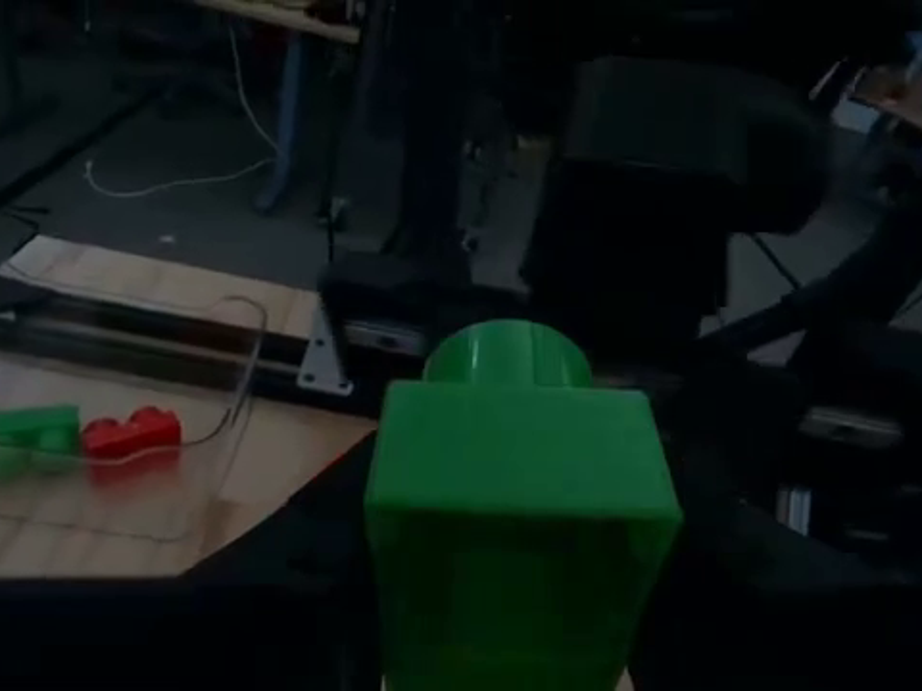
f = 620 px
A gripper closing on the red block @ (118, 442) needs an opening of about 0.041 metres.
Between the green block @ (523, 507) and the red block @ (118, 442), the more distant from the lens is the red block.
